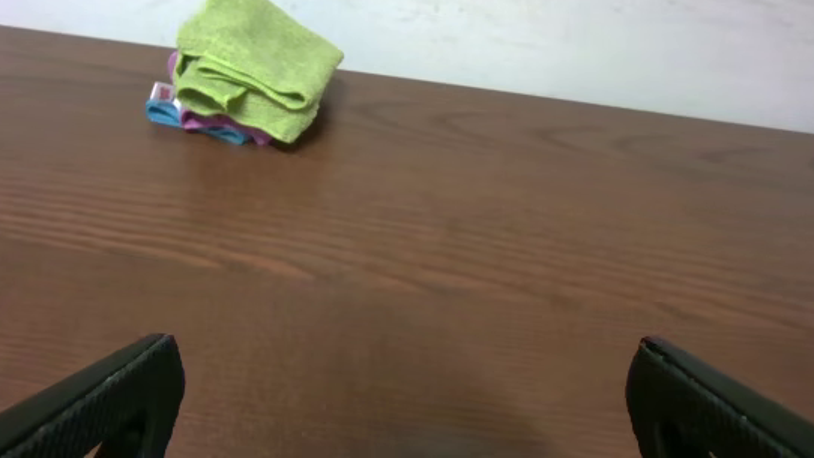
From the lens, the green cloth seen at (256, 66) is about 41 centimeters away.
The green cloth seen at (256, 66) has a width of 13 centimeters.
